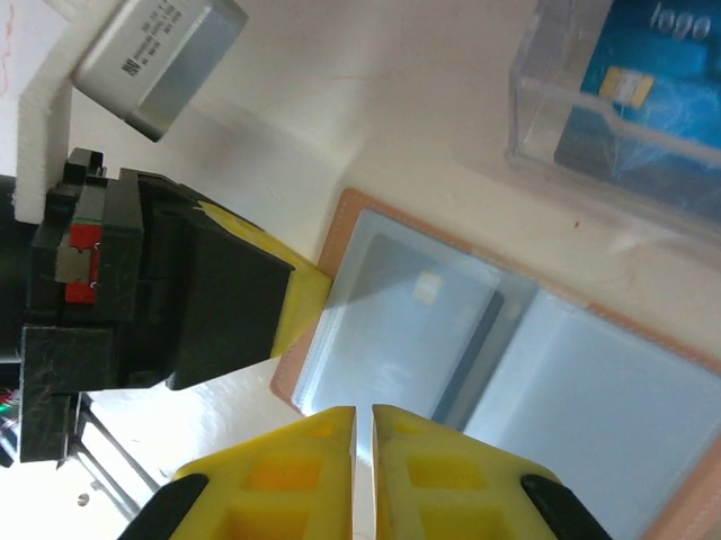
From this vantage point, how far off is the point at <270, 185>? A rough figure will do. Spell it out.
twenty centimetres
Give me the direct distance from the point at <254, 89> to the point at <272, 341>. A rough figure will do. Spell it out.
twelve centimetres
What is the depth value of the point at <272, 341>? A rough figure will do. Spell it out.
sixteen centimetres
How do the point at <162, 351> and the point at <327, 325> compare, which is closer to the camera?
the point at <162, 351>
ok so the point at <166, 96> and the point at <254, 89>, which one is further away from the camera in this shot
the point at <254, 89>
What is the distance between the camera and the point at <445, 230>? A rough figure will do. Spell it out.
seventeen centimetres
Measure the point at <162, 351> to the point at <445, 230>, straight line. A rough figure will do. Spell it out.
eleven centimetres
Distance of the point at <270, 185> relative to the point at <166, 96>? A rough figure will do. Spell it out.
nine centimetres
